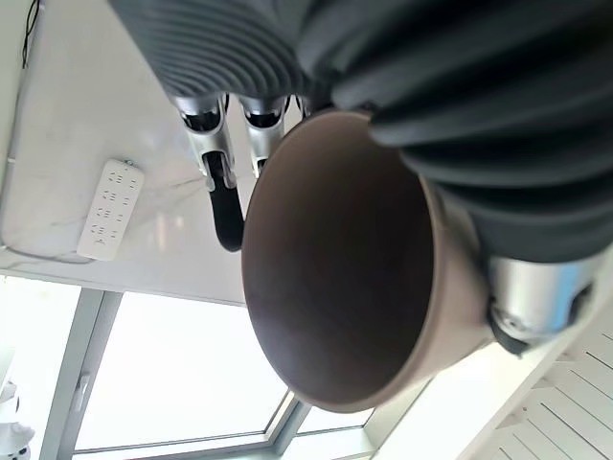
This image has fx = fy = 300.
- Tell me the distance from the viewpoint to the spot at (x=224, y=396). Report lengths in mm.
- The camera is 1669 millimetres from the spot at (x=224, y=396).
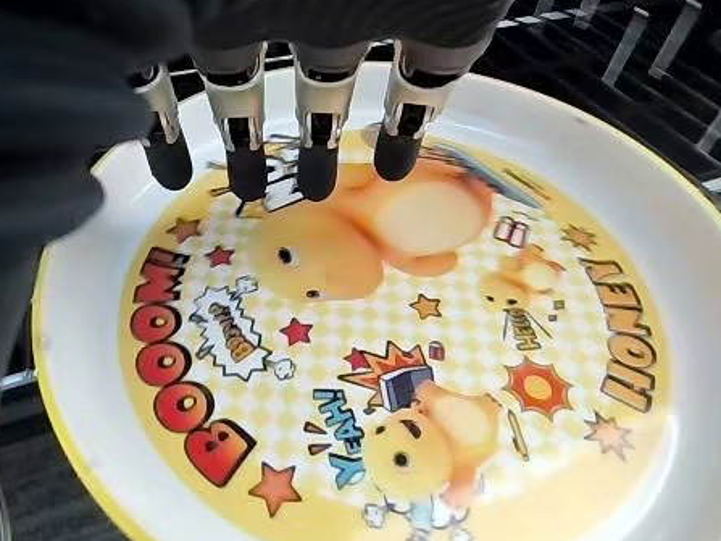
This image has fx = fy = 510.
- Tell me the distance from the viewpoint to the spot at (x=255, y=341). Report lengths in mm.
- The camera is 136 millimetres from the spot at (x=255, y=341).
